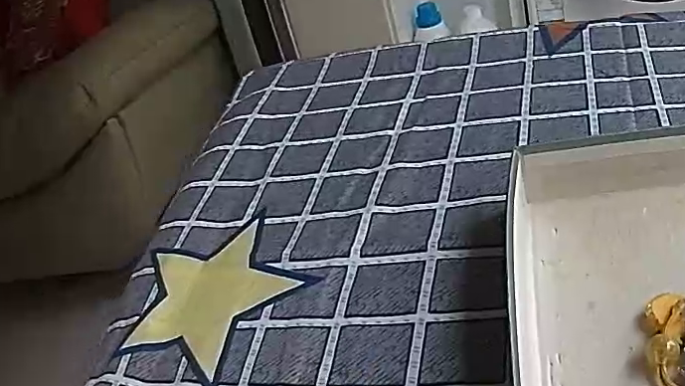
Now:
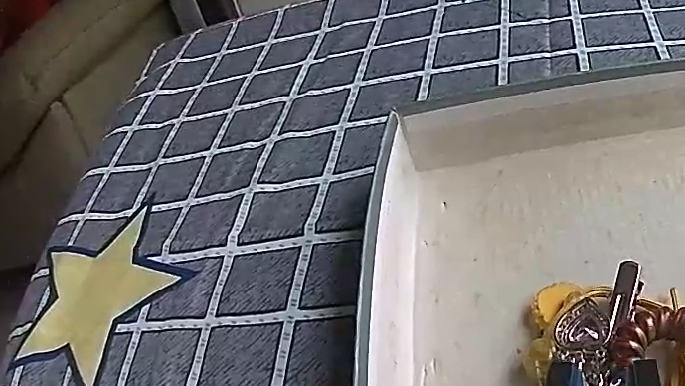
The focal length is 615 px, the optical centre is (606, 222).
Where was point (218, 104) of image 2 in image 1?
[321, 133]
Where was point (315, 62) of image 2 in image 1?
[415, 101]
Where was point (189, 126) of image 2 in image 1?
[294, 150]
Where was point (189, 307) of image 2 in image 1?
[316, 308]
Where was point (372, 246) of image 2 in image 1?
[513, 260]
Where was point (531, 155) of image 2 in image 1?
[627, 194]
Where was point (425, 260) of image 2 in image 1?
[543, 275]
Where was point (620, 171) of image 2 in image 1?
out of view
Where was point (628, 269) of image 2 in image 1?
out of view
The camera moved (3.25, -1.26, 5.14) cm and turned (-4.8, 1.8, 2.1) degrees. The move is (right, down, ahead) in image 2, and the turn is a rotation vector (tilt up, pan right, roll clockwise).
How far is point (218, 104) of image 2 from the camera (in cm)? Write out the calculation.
Match in image 1: (321, 133)
Lens distortion: too large to triangulate
Depth by eye ~ 32.6 cm
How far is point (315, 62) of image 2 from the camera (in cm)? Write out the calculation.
Match in image 1: (415, 101)
Lens distortion: too large to triangulate
Depth by eye ~ 34.8 cm
